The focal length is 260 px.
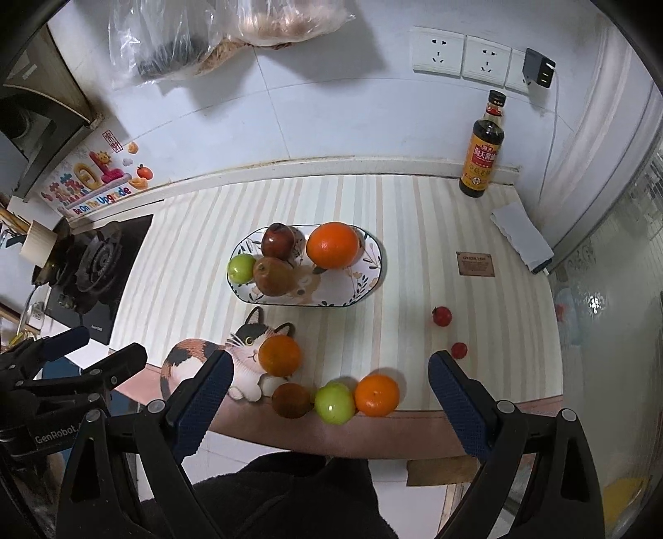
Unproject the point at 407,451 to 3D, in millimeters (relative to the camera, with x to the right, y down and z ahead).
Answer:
(116, 253, 309)

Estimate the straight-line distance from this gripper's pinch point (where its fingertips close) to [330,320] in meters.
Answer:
0.289

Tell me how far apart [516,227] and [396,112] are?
336 mm

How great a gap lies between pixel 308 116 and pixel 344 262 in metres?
0.306

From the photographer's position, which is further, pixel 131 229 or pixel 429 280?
pixel 131 229

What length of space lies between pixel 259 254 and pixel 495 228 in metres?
0.486

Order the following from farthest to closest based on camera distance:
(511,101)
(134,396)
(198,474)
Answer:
(198,474) → (134,396) → (511,101)

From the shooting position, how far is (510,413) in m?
0.061

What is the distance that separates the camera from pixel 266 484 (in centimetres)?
29.1

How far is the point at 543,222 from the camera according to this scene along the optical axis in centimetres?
42.1

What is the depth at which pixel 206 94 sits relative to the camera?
368mm

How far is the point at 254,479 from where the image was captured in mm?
299

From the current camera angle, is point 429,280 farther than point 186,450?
Yes

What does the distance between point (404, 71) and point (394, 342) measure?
46.4cm

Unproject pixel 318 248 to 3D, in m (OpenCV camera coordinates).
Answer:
(-0.016, -0.050, 0.394)

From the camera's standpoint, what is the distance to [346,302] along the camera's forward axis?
0.399 meters

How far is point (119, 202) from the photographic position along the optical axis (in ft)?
2.148

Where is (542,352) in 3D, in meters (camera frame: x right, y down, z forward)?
(0.379, 0.126, 0.327)

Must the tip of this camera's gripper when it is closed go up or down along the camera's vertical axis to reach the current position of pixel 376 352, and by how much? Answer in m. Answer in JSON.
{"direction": "down", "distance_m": 0.073}

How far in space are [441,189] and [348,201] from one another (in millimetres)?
212

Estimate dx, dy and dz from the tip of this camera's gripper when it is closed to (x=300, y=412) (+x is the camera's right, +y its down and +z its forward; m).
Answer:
(-0.042, 0.146, 0.195)

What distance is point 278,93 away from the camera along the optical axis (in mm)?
382

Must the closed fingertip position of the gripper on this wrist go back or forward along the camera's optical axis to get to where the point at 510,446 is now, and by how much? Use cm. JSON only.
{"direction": "back", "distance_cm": 8.1}

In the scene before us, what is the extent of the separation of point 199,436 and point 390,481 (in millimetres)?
1189

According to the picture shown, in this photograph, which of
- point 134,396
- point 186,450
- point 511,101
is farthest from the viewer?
point 134,396

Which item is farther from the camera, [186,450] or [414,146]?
[414,146]

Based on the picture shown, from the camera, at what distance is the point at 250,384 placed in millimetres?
387
